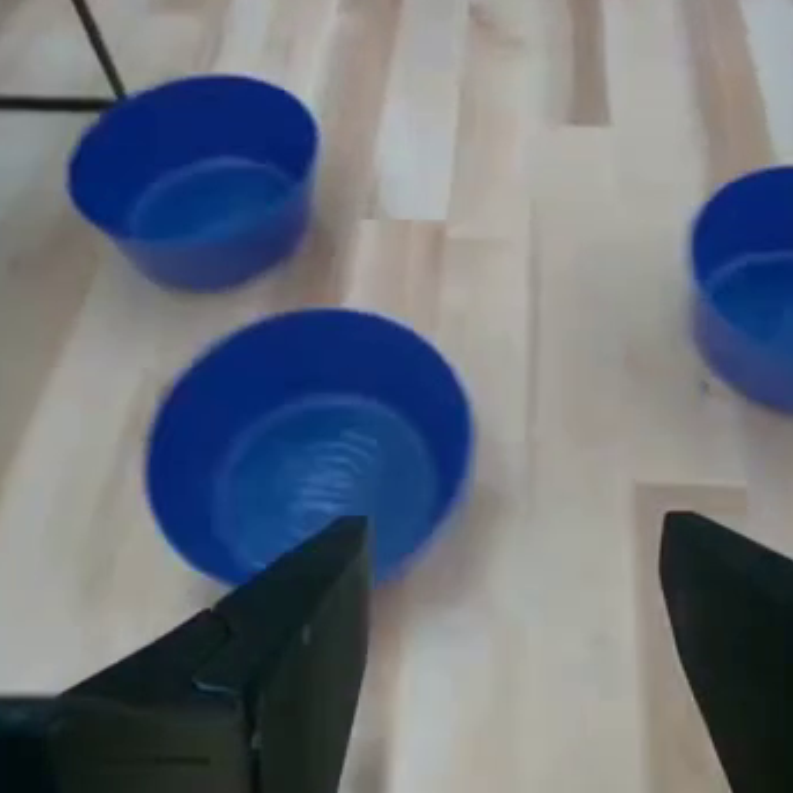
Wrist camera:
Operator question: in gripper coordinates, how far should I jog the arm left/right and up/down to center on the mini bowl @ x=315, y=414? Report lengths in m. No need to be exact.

0.07 m left, 0.05 m down.

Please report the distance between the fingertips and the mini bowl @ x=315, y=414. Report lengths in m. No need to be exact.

Roughly 0.23 m.

